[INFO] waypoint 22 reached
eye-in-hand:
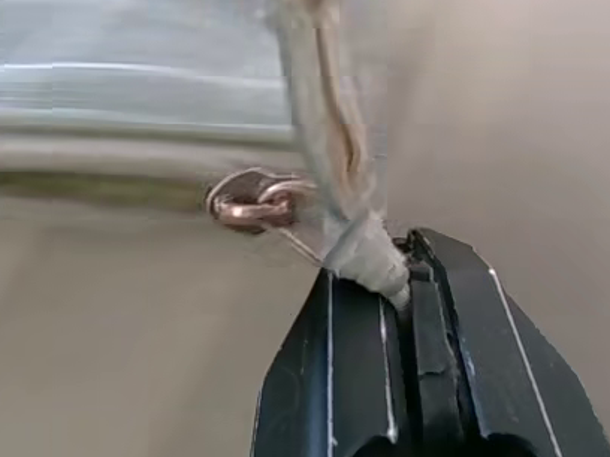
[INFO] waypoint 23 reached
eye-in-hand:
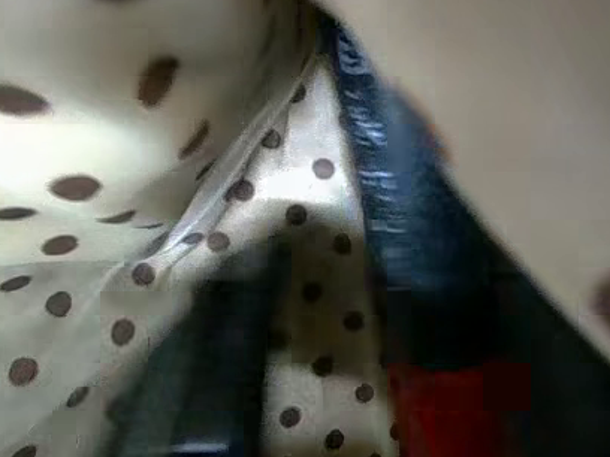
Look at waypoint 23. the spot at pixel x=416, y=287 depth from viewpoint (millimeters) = 88
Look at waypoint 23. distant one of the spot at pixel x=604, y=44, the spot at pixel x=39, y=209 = spot at pixel x=39, y=209
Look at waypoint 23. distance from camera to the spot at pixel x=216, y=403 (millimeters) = 68
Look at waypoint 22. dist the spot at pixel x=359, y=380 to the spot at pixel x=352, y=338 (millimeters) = 5
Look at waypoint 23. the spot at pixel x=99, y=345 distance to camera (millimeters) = 96
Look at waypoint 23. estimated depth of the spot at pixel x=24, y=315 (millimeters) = 94
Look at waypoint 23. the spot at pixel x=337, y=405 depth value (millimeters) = 111
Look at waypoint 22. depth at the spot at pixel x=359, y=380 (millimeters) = 61
